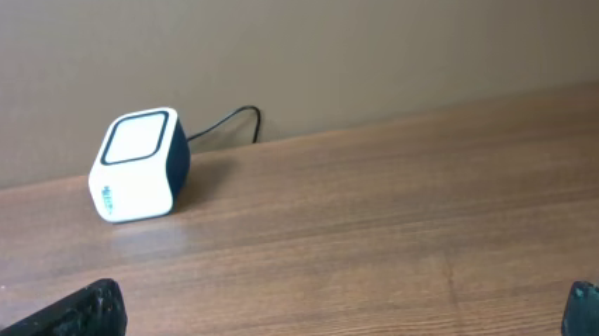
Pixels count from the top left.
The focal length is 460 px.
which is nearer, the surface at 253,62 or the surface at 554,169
surface at 554,169
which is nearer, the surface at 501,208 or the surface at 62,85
surface at 501,208
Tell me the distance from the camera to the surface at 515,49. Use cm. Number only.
57.0
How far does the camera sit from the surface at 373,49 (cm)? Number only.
58.4
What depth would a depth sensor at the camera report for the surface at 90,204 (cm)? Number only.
60.4
